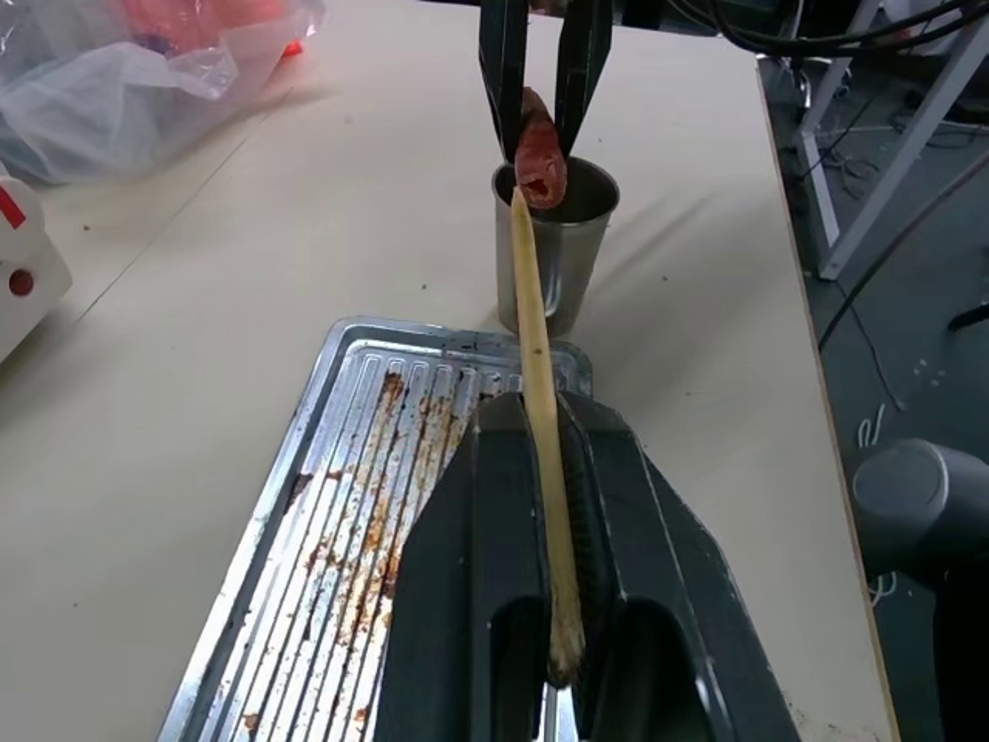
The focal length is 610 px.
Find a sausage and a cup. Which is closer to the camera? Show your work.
Sausage: at (541, 166), depth ≈ 19.0 cm
Cup: at (567, 231), depth ≈ 27.8 cm
Compare the depths: 19.0 < 27.8
Answer: sausage
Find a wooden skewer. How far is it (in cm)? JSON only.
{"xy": [536, 364], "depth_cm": 9.6}
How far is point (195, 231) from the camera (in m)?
0.39
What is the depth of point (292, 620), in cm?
22.5
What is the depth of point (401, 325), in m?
0.33
